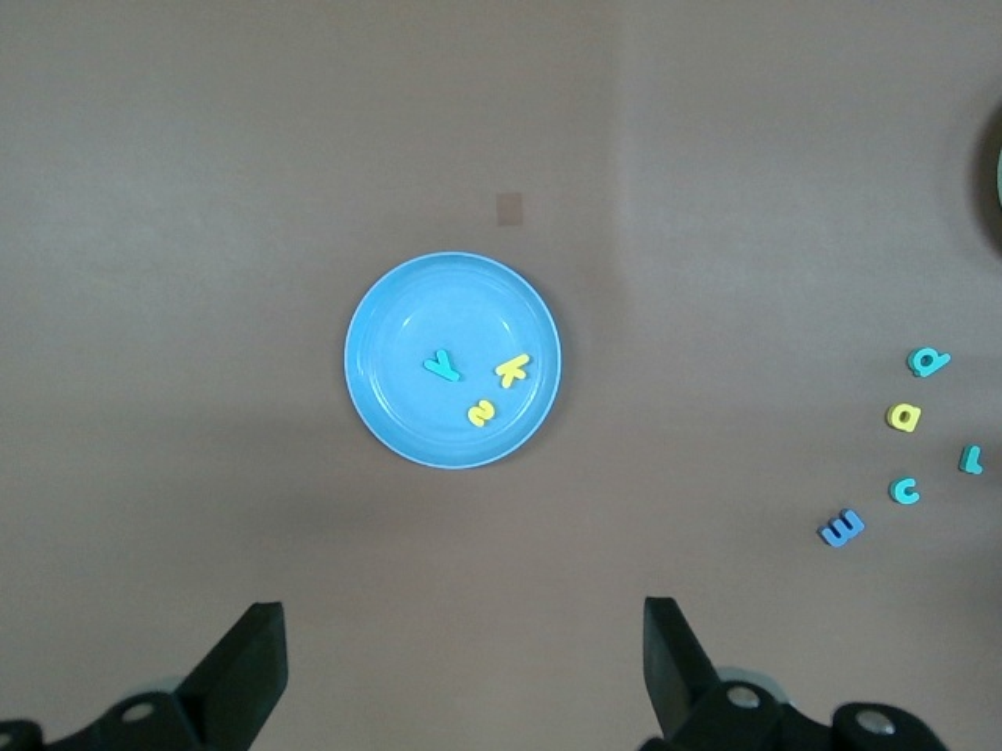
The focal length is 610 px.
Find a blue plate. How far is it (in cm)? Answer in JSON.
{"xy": [432, 332], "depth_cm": 56.7}
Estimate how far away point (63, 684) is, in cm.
61.8
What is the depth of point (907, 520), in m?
0.583
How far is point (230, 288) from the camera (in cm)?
57.4
